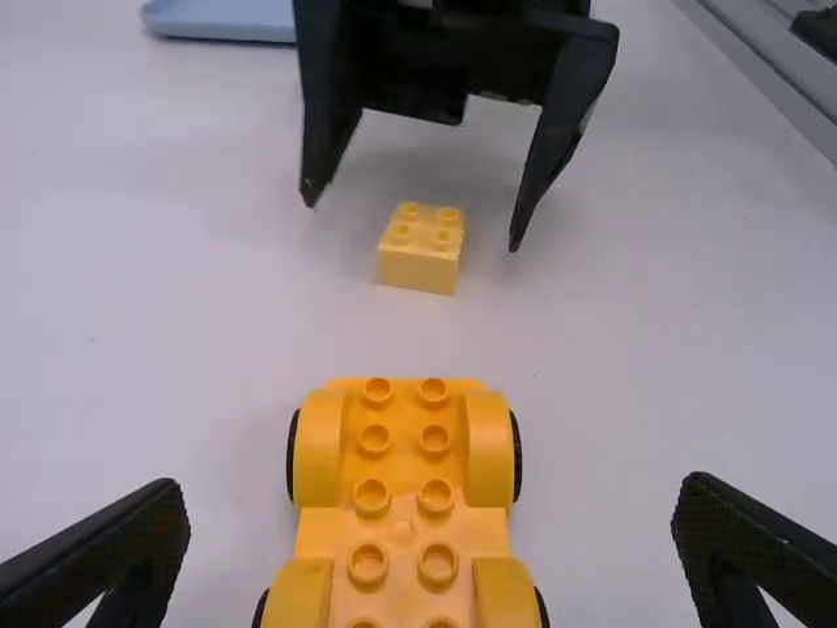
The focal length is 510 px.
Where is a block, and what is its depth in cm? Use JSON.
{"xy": [421, 250], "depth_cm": 20.2}
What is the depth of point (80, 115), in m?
0.314
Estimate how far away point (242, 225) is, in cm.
24.2
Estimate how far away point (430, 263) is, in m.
0.203
